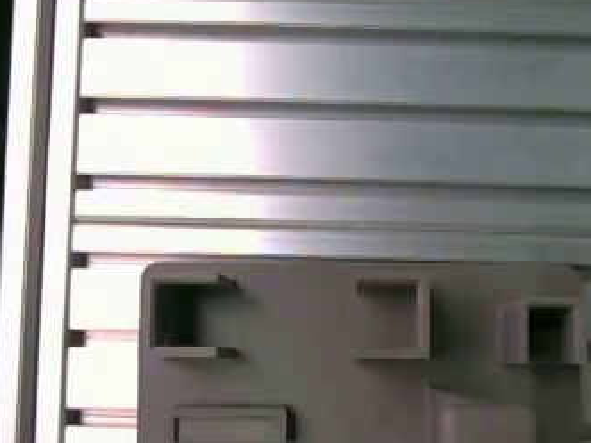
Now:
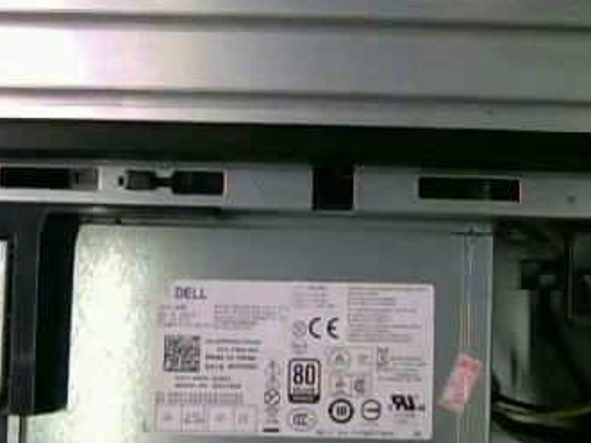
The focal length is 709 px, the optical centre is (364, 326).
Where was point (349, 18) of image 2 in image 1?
out of view
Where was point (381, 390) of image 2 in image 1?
out of view
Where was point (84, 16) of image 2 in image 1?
out of view
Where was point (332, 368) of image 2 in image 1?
out of view
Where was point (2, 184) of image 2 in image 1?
out of view
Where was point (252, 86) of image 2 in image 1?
out of view
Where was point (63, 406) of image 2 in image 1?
out of view
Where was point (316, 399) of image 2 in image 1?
out of view
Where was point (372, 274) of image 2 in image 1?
out of view
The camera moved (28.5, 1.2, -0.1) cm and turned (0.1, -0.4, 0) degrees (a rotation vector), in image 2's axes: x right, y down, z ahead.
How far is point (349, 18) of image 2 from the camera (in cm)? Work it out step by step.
In image 1: out of view, so can't triangulate
Depth by eye ≈ 36.2 cm
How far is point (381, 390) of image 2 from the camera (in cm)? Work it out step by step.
In image 1: out of view, so can't triangulate
Depth by eye ≈ 19.5 cm
